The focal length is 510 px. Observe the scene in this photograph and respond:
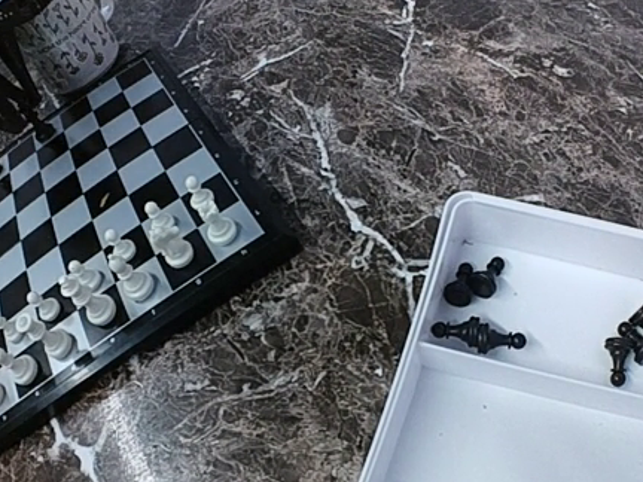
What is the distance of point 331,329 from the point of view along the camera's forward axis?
0.274m

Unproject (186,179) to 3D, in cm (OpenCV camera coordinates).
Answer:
(-9.1, -4.2, 33.6)

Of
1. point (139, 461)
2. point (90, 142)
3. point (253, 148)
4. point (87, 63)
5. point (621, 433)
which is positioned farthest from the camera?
point (87, 63)

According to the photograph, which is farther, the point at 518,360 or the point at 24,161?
the point at 24,161

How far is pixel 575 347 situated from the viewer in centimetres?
23.4

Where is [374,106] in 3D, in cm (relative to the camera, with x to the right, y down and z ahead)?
(3.8, -9.8, 36.0)

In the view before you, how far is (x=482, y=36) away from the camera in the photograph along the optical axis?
381 millimetres

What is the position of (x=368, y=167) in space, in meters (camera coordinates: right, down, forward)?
(0.030, -0.048, 0.330)

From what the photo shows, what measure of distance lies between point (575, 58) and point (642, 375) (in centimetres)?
25.2

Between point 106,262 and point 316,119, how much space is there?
17.7 centimetres

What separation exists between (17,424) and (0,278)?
0.388 ft

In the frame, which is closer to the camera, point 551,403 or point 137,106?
point 551,403

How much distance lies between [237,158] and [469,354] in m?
0.196

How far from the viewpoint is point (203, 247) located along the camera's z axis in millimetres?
301

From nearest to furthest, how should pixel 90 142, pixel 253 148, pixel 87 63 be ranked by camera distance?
pixel 253 148
pixel 90 142
pixel 87 63

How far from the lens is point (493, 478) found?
0.211m

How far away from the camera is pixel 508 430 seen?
221 millimetres

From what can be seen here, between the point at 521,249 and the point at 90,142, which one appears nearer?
the point at 521,249

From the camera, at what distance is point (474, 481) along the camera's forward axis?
0.212m

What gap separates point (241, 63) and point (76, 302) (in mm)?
245

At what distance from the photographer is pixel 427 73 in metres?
0.368

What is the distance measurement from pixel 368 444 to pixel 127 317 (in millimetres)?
157

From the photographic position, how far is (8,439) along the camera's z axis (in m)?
0.268
